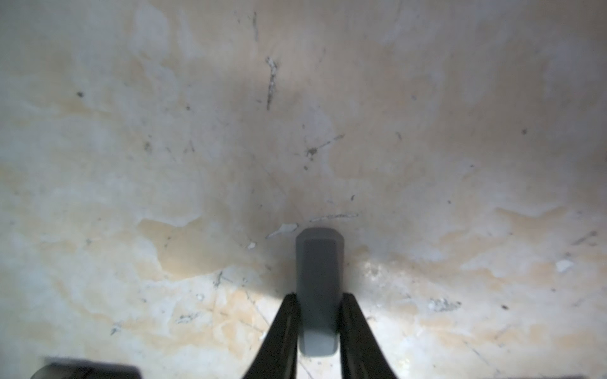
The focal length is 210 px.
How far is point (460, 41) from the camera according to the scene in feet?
0.236

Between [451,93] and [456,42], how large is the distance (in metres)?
0.015

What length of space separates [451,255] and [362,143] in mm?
61

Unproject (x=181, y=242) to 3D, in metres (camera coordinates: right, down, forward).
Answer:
(-0.057, 0.023, 0.093)

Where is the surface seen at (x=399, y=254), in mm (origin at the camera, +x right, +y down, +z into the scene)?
(39, 28, 93)

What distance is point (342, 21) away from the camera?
0.233ft

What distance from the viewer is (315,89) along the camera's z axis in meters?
0.077

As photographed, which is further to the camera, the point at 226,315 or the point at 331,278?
the point at 226,315

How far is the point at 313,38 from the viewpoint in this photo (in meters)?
0.072

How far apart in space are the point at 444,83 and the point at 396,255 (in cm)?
6.5

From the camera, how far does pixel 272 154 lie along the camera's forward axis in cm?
8.3

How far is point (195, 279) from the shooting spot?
0.321 feet

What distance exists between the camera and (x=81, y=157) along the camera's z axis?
84mm

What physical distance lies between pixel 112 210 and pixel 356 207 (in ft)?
0.338

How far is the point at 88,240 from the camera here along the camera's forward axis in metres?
0.094
